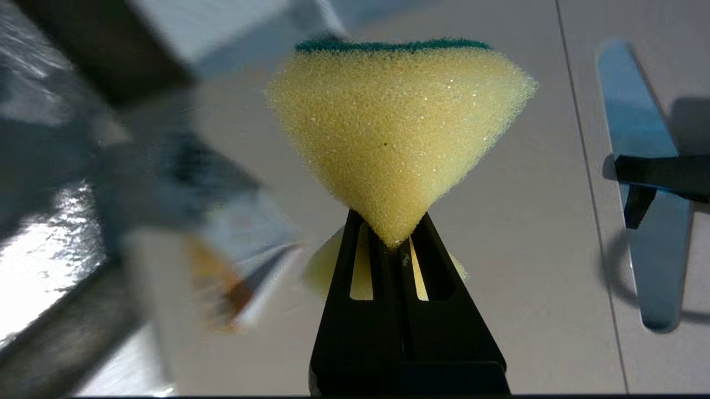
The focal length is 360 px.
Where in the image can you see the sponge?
(397,138)

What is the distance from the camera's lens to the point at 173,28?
0.358 metres

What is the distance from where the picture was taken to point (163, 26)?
0.358 meters
